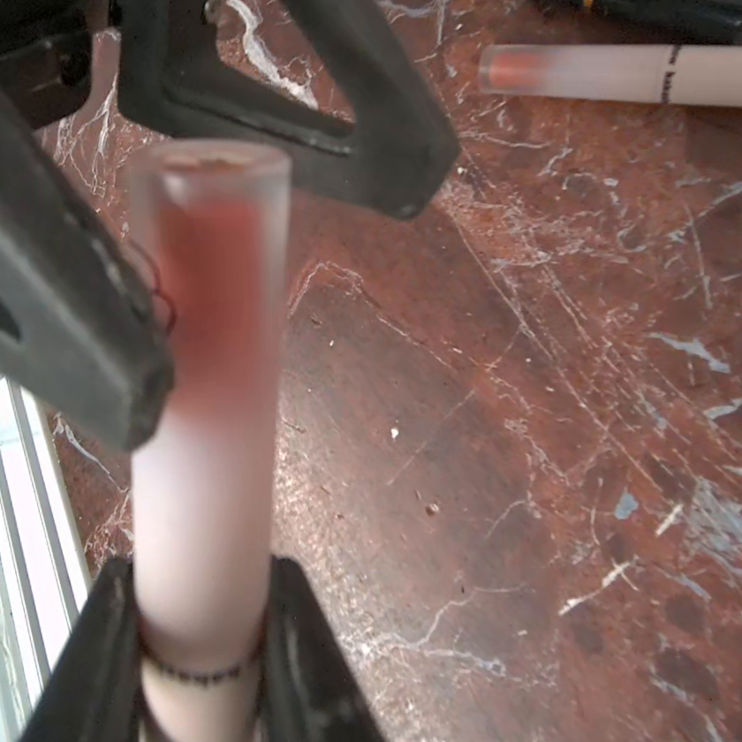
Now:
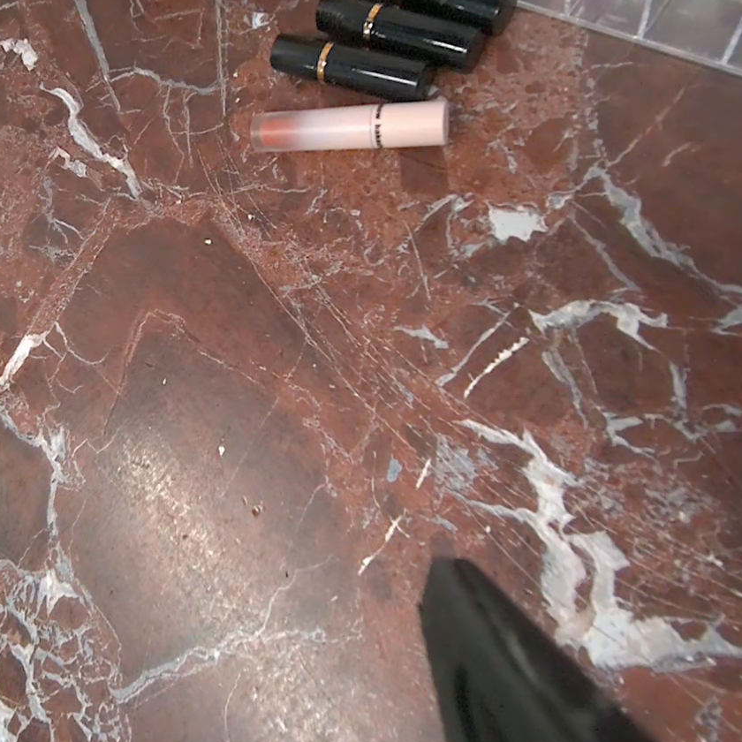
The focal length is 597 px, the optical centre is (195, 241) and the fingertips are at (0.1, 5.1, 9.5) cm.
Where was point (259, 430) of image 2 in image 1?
[444, 421]
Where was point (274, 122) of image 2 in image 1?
[511, 57]
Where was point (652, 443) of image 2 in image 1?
out of view
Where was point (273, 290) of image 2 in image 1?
[483, 262]
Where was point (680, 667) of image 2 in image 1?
out of view
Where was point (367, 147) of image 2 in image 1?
[641, 100]
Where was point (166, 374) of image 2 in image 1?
[334, 335]
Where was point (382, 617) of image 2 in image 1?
[585, 671]
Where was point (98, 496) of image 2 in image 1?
[243, 449]
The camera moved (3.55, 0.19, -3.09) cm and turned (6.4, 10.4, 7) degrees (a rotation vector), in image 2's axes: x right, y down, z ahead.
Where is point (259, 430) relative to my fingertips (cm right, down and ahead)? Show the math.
Same point in image 1: (444, 421)
Lens distortion: small
Without the rotation = (444, 421) rotated by (-6.4, -10.4, -7) degrees = (354, 458)
Parallax in x = 354 - 259 = 95 px
Pixels from centre = 354 - 195 = 159 px
Depth = (focal length · move right - pixels from centre · move ahead) / parallax = (597 · 3.55 - 159 · (-3.09)) / 95 = (2119.35 - (-491.31)) / 95 = 2610.66 / 95 = 27.5 cm
Right of the camera ≈ 2.9 cm
Down from the camera ≈ 8.1 cm
From the fingertips = (right, down, depth) - fingertips = (2.9, 8.1, 27.5) - (0.1, 5.1, 9.5) = (2.8, 3.0, 18.0) cm
Between the fingers? no
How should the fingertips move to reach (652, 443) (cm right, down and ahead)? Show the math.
Same point in image 1: out of view, so can't triangulate
Depth by eye ≈ 20.7 cm
Right of the camera ≈ 15.9 cm
Down from the camera ≈ 6.6 cm
From the fingertips = (right, down, depth) - fingertips = (15.9, 6.6, 20.7) - (0.1, 5.1, 9.5) = (15.8, 1.5, 11.2) cm
Between the fingers? no
